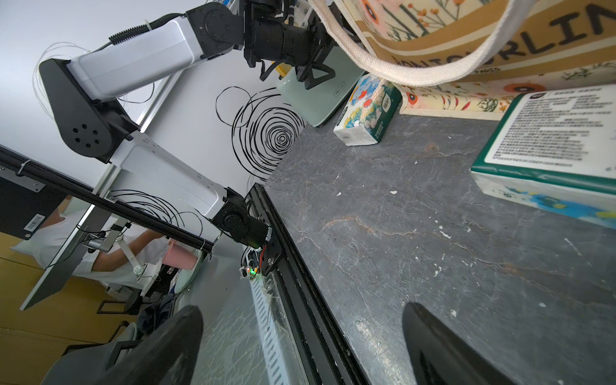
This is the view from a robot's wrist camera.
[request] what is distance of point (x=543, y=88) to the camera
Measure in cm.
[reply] 20.7 cm
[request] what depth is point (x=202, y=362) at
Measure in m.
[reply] 0.494 m
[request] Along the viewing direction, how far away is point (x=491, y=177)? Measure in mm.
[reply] 200 mm
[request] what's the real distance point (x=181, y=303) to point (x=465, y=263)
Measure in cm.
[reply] 87.9 cm
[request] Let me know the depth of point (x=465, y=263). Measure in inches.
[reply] 8.9 in
